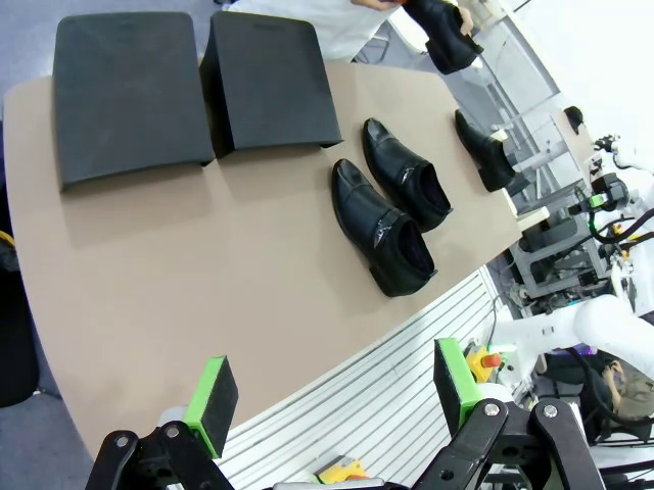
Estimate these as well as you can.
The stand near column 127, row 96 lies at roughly 16.1 in from the camera.
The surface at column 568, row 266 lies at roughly 92.6 in from the camera.
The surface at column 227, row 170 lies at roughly 22.2 in from the camera.
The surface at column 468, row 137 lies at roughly 39.6 in from the camera.
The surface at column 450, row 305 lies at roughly 38.1 in from the camera.
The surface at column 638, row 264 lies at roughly 76.3 in from the camera.
